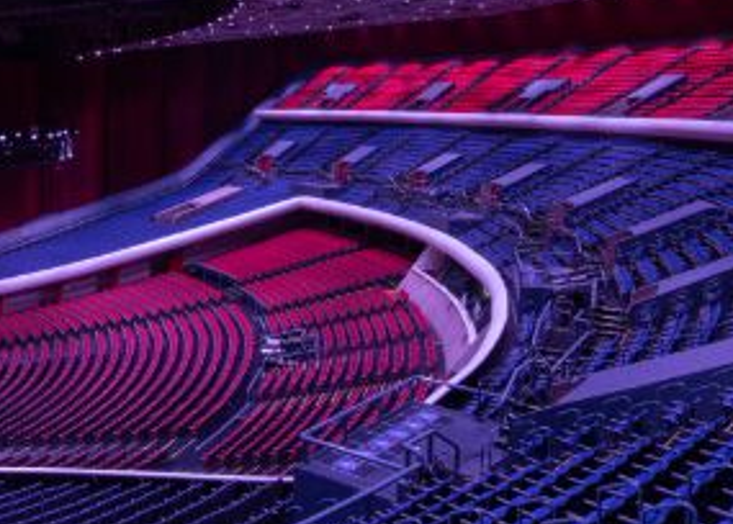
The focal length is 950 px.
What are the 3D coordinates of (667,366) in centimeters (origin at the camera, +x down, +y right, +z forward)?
(91, 264, 933)

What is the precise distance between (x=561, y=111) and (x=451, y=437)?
16776 millimetres

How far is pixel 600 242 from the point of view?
18.0 meters

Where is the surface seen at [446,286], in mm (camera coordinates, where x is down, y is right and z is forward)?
(471, 1558, 20562)

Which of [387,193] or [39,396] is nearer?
[39,396]

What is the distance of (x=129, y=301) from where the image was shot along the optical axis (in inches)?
961

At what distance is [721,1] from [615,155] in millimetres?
7516

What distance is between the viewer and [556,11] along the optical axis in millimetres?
30722

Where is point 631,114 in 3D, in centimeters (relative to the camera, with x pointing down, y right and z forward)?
(-355, 608, 2373)

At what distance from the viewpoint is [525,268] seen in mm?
17883

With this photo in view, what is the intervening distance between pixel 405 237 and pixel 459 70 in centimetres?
943

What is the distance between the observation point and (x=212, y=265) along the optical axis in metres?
26.1

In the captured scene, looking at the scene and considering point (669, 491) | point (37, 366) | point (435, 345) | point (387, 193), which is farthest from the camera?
point (387, 193)

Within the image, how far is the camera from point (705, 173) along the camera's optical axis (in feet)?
62.0

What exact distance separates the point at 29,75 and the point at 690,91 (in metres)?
20.4

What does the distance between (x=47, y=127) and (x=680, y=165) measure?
20110 mm

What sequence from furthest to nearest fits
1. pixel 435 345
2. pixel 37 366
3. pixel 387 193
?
pixel 387 193
pixel 37 366
pixel 435 345

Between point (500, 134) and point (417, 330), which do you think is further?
point (500, 134)

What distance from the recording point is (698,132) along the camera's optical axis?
64.0 feet

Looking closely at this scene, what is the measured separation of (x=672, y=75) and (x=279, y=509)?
1902 cm

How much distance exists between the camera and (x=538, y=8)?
1223 inches

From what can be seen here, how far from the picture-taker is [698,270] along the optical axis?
13.9 metres
